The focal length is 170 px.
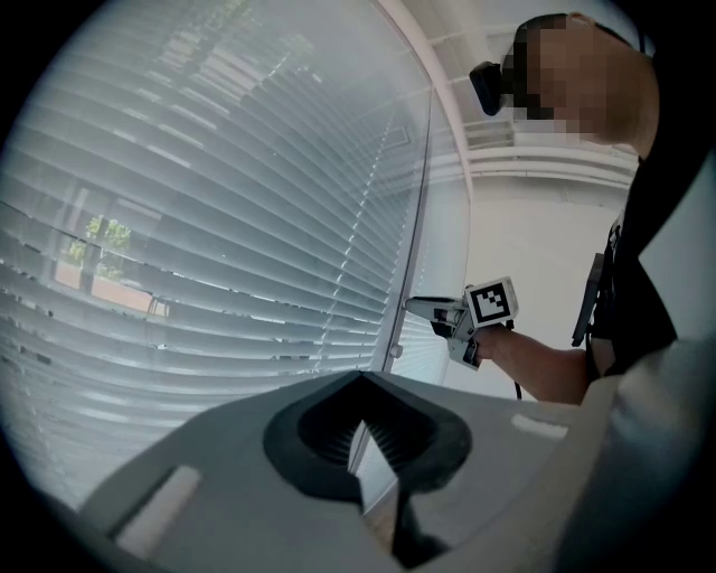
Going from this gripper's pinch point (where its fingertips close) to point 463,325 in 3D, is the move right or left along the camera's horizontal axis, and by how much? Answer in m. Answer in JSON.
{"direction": "right", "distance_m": 0.164}

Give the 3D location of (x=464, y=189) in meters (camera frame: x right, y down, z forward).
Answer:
(0.800, -0.741, 1.064)

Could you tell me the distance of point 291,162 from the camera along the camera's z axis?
16.7cm

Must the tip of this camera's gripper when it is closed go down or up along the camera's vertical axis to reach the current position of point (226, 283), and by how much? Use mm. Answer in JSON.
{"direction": "up", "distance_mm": 56}

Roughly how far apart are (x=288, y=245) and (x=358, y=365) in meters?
0.25

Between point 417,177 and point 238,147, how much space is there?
0.44m

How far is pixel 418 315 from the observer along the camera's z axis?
31.5cm

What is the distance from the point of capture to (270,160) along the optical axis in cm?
14.7

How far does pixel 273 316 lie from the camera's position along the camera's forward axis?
0.18 m

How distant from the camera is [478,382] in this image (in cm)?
98.8

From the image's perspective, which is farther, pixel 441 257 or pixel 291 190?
pixel 441 257

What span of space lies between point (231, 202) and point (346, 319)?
0.727ft

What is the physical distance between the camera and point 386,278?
1.135 feet

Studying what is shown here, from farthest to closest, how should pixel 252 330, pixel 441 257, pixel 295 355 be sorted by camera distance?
1. pixel 441 257
2. pixel 295 355
3. pixel 252 330

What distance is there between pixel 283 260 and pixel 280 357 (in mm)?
119

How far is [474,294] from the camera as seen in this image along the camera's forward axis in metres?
0.23

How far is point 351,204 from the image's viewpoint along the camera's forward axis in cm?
25.2

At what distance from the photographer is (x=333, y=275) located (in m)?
0.24

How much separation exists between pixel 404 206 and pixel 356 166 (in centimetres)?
16.7

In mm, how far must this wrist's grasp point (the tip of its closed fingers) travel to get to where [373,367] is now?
260

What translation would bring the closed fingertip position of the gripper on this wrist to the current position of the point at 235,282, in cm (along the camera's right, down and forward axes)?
(-13.1, -5.7, 3.6)

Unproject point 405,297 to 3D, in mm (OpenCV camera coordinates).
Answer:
(103, 24, 372)

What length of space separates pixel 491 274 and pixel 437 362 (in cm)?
89.8

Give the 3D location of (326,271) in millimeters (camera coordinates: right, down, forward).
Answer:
(-47, -21, 233)

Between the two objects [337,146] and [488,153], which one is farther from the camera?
[488,153]

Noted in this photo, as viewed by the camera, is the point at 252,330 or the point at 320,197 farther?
the point at 320,197

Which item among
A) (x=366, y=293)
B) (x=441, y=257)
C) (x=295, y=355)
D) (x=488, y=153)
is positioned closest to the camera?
(x=295, y=355)
